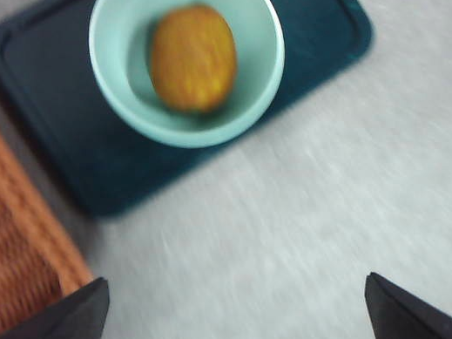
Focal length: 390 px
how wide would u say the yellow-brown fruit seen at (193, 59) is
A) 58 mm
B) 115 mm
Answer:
A
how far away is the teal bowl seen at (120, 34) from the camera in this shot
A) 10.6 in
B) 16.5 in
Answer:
A
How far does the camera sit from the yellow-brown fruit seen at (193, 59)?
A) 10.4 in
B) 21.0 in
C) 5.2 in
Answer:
A
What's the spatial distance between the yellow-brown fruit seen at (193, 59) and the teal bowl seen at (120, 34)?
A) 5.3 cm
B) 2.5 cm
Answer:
A
